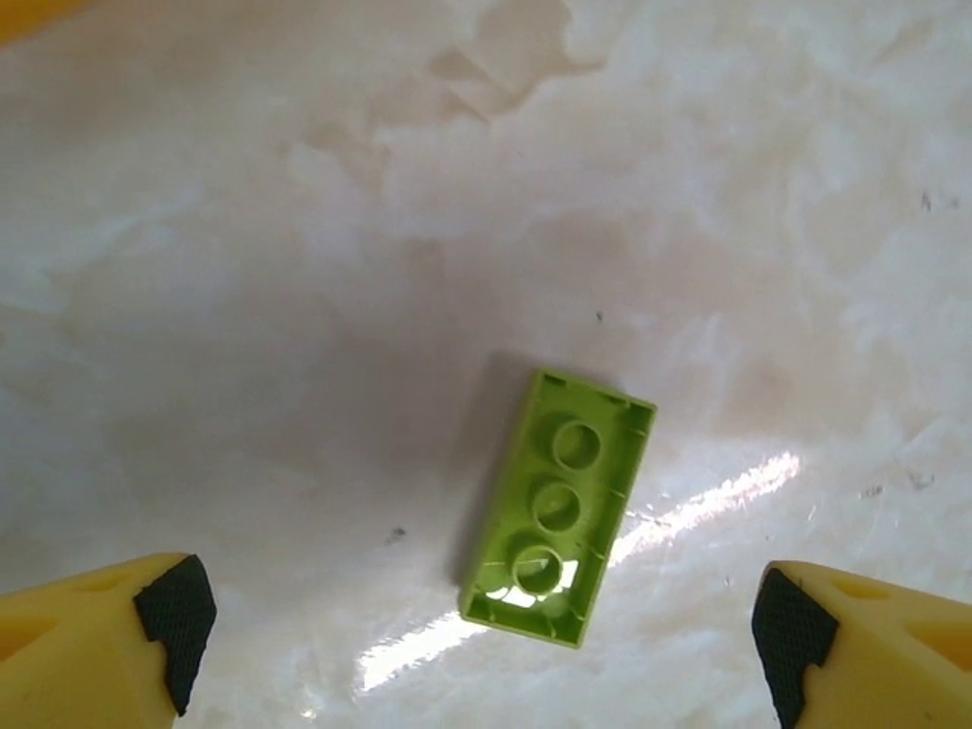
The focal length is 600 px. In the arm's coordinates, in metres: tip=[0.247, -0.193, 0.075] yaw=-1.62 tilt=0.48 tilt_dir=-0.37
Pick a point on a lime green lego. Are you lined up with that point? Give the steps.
Lime green lego: pixel (559, 506)
Spot straight below the gripper: (441, 501)
Gap right in the image ≈ 0.029 m
Gap up in the image ≈ 0.000 m
Image right, in the arm's axes = (cos(yaw), sin(yaw)) = (cos(-1.62), sin(-1.62)) = (-0.049, -0.999)
Image up, in the arm's axes = (-sin(yaw), cos(yaw)) = (0.999, -0.049)
Move = gap right × image right + gap up × image up = 0.029 × (-0.049, -0.999) + 0.000 × (0.999, -0.049) = (-0.001, -0.029) m
Target = tip + move = (0.247, -0.193) + (-0.001, -0.029) = (0.246, -0.222) m
Distance to move = √((-0.001)² + (-0.029)²) = 0.029 m
Lined up (within 0.02 m)? 0.029 ≥ 0.02, so no
